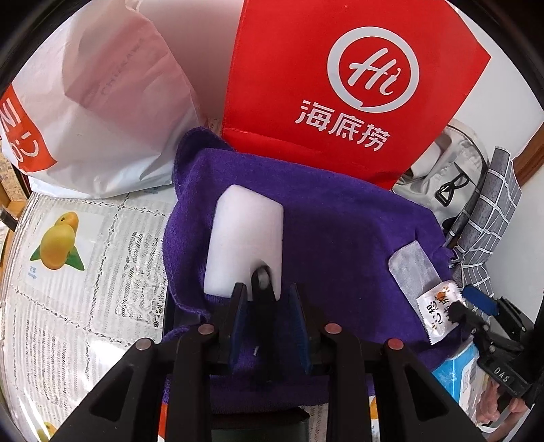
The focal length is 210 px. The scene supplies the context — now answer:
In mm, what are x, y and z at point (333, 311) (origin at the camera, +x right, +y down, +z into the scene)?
(59, 69, 176)

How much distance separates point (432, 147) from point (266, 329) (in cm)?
30.8

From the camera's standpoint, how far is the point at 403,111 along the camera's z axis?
0.465 feet

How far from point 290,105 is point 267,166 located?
2.52 inches

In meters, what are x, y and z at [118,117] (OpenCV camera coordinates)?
(-0.099, -0.079, 0.094)

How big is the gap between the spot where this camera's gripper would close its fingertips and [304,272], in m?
0.065

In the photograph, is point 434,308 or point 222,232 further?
point 434,308

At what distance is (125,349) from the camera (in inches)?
4.68

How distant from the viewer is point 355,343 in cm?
6.6

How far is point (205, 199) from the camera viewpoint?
0.557ft

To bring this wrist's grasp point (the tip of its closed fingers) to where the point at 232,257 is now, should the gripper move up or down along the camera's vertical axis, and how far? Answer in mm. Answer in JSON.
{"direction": "up", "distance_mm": 21}

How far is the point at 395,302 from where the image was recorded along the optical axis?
0.643ft

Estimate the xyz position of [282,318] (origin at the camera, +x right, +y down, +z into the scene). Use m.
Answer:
(0.011, 0.066, 0.159)

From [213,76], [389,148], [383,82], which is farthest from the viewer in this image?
[389,148]

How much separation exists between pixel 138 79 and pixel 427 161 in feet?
1.112

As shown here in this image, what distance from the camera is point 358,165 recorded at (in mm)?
210

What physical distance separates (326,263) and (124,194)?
0.217 meters

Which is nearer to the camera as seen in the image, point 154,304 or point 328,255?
point 154,304

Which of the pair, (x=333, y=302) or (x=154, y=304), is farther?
(x=333, y=302)

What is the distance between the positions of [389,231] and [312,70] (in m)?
0.212

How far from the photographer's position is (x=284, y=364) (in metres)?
0.137

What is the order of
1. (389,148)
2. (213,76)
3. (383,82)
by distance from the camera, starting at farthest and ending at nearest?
(389,148)
(213,76)
(383,82)

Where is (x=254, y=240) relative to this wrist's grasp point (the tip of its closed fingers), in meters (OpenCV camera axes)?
(-0.009, -0.032, 0.014)

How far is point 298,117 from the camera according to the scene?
168mm

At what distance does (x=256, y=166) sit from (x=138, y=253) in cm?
13.6

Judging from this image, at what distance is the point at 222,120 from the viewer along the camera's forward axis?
17.9 cm

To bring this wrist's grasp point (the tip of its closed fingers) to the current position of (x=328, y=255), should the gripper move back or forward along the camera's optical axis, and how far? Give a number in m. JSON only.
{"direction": "forward", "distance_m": 0.072}
